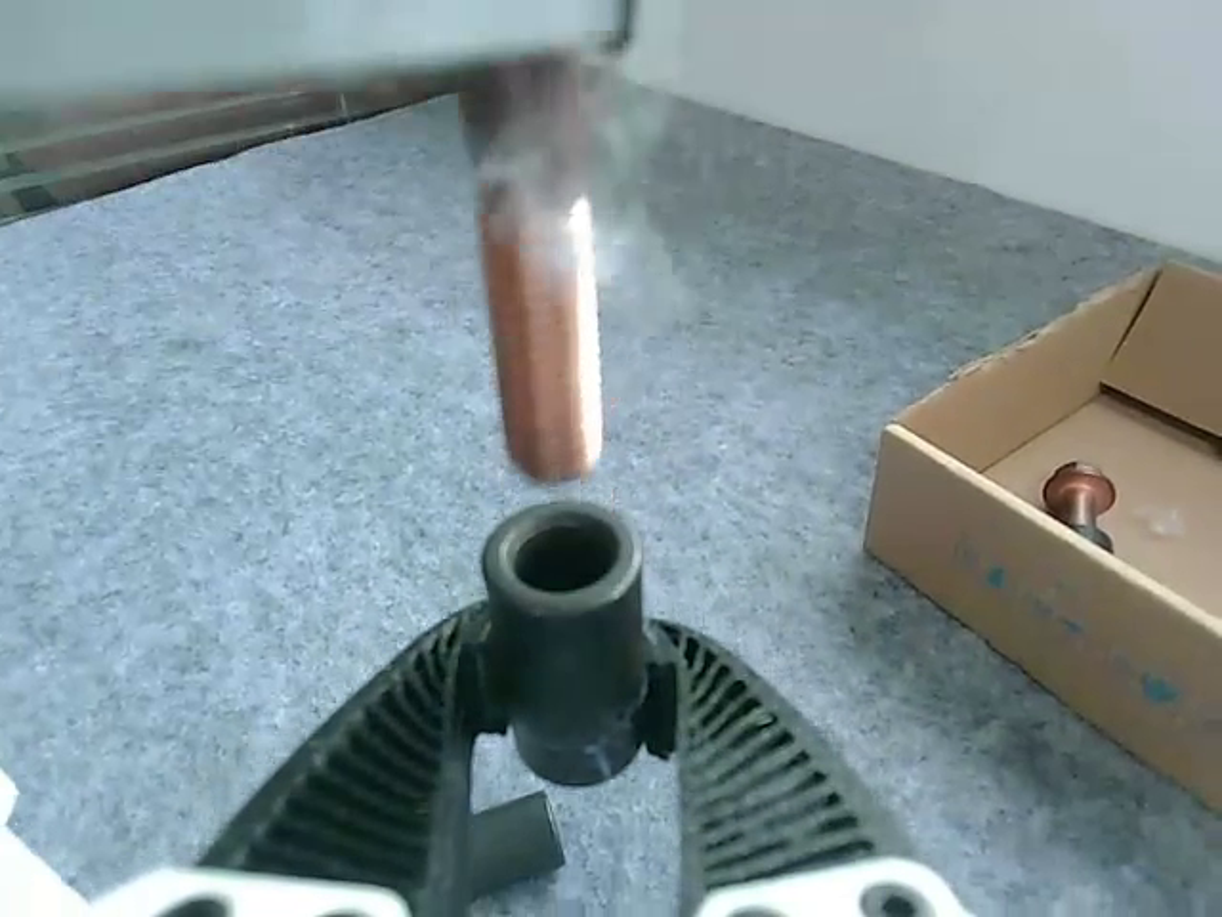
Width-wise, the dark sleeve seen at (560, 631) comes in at 0.018 m.
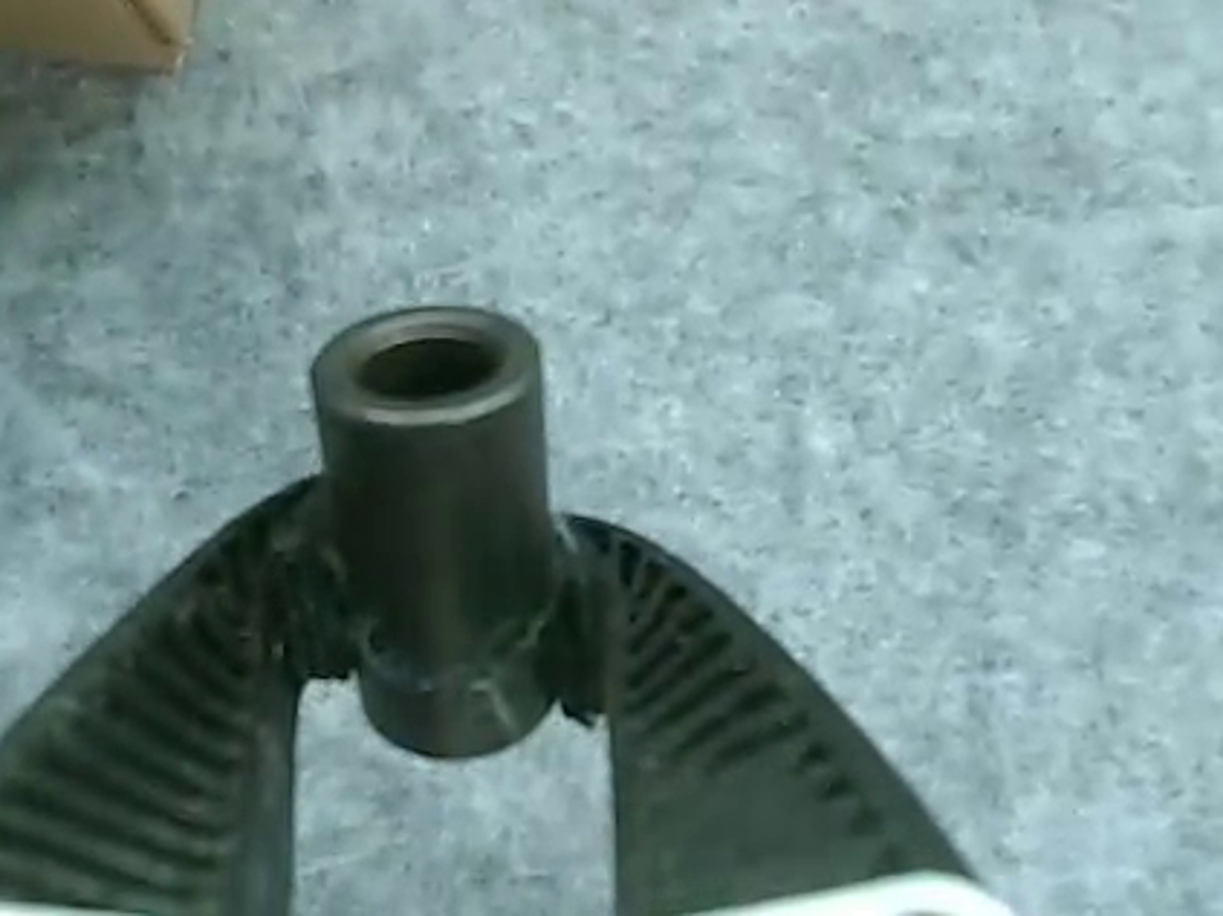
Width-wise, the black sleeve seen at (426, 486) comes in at 0.019 m.
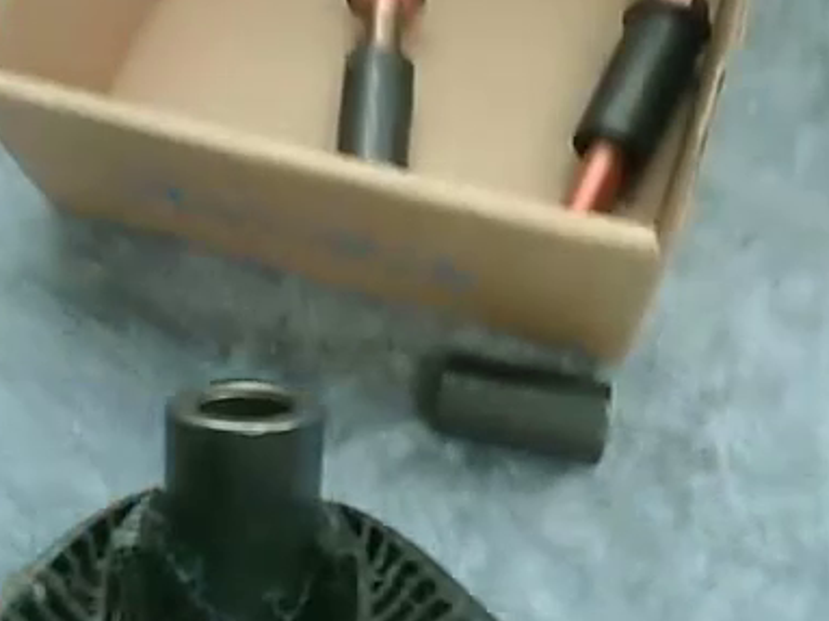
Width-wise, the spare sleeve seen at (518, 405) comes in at 0.018 m.
